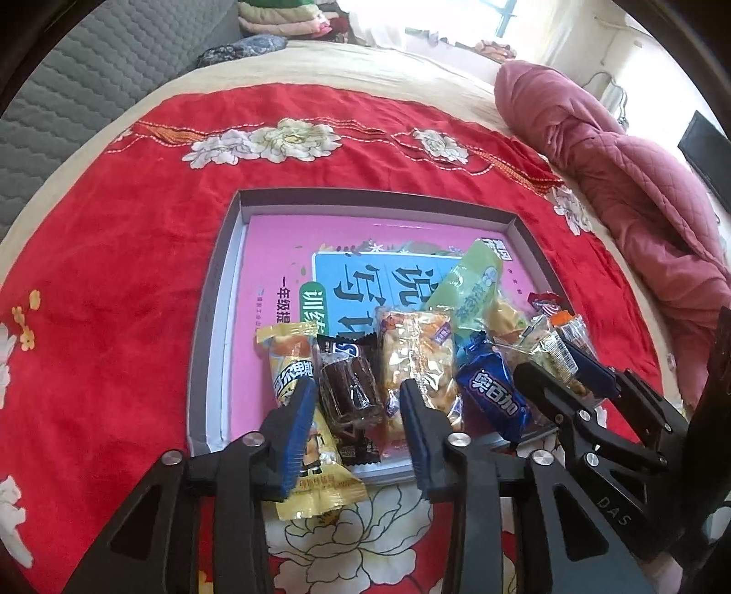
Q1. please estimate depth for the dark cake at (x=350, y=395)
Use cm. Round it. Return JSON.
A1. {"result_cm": 13}

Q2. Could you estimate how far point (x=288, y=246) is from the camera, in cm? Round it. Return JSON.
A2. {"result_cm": 23}

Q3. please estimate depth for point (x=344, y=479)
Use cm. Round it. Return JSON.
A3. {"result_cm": 11}

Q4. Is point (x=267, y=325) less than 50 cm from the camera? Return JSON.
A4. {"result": true}

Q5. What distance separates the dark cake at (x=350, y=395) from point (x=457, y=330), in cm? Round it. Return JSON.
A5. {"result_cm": 11}

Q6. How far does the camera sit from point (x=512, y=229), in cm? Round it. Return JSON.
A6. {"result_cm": 29}

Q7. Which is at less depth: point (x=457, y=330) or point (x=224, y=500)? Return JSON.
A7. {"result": "point (x=224, y=500)"}

